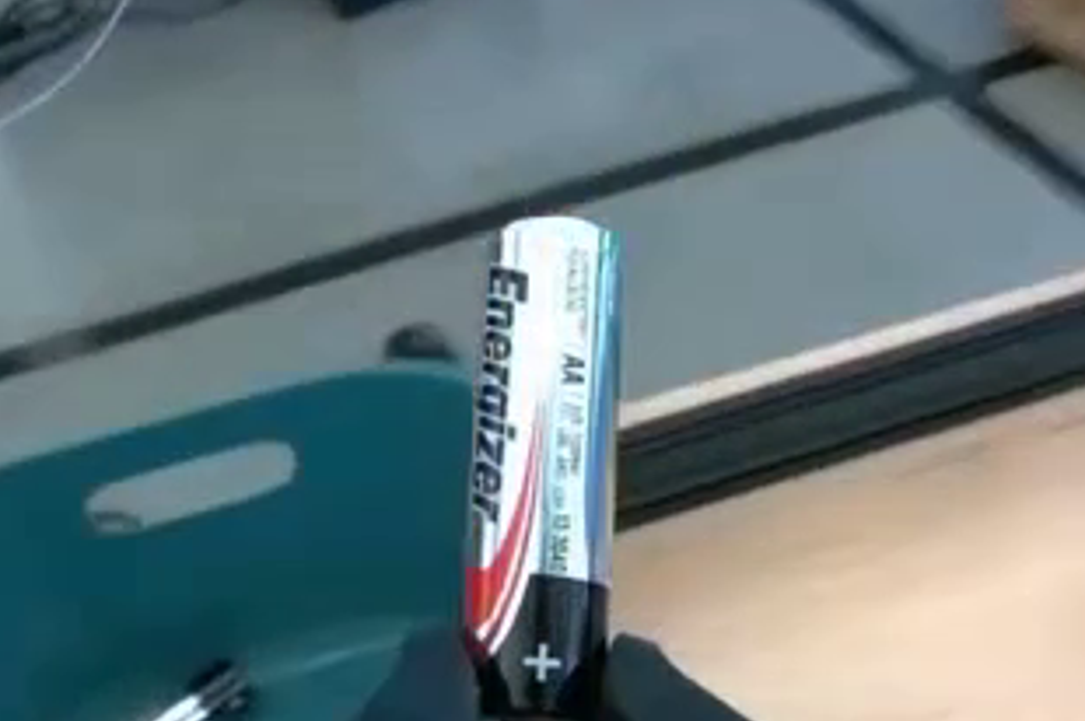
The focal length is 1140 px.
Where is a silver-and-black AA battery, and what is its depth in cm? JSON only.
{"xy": [544, 453], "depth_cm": 10.9}
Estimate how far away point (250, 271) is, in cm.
185.2
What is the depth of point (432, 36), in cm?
233.0
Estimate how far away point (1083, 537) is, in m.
0.30
